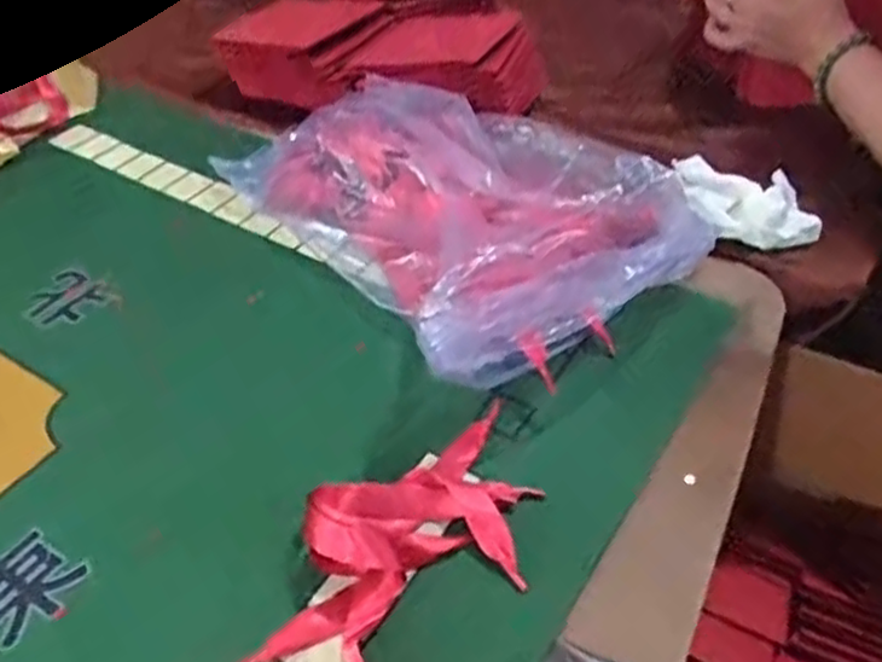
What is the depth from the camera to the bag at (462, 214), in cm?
63.5
